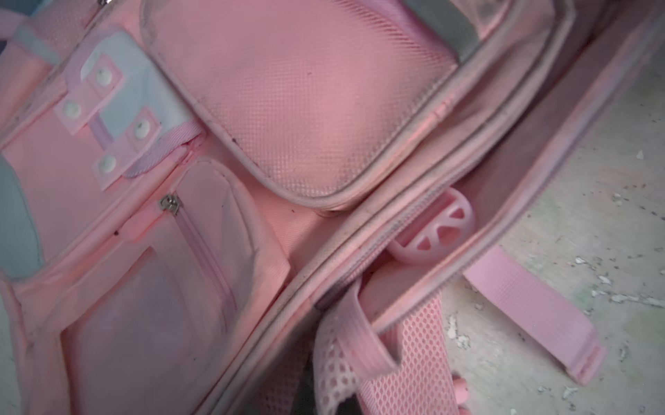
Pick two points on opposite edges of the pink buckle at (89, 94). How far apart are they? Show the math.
Physical span ≈ 4.7 cm
Edge pixels: (63, 124), (115, 66)
Span in pixels = √((115 − 63)² + (124 − 66)²) = 78 px
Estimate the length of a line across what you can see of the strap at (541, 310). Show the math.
Physical span ≈ 3.1 cm
Edge pixels: (524, 329), (558, 293)
Span in pixels = √((558 − 524)² + (329 − 293)²) = 50 px
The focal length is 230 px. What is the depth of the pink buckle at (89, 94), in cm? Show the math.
Distance from the camera = focal length × physical span ÷ span in pixels = 230 × 4.7 ÷ 78 = 13.9 cm
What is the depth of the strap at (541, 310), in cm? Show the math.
Distance from the camera = focal length × physical span ÷ span in pixels = 230 × 3.1 ÷ 50 = 14.3 cm
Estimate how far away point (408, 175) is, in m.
0.070
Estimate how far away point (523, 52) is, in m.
0.070
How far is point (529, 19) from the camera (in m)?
0.073
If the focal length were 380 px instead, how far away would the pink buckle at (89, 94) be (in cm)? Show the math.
Distance from the camera = focal length × physical span ÷ span in pixels = 380 × 4.7 ÷ 78 = 22.9 cm
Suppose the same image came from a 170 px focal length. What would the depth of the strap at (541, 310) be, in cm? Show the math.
Distance from the camera = focal length × physical span ÷ span in pixels = 170 × 3.1 ÷ 50 = 10.5 cm
